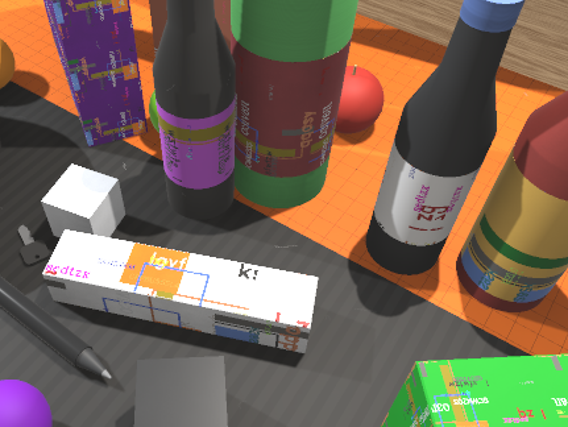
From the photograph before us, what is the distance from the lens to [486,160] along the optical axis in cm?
58.2

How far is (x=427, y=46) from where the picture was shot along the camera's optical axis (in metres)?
0.69

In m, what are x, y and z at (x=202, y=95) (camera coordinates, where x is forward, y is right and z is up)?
(0.407, -0.057, 0.082)

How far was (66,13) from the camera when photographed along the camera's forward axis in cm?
44.9

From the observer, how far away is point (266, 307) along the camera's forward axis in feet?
1.37

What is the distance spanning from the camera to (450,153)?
38.7 cm

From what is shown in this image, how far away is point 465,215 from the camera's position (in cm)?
53.7

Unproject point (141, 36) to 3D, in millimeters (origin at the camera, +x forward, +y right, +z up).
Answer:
(679, -166, 207)

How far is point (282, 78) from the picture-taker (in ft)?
1.37

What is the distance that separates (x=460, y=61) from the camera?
35.6 cm

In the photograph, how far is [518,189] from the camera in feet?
1.31

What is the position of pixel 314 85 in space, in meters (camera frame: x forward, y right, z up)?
(0.427, 0.020, 0.091)
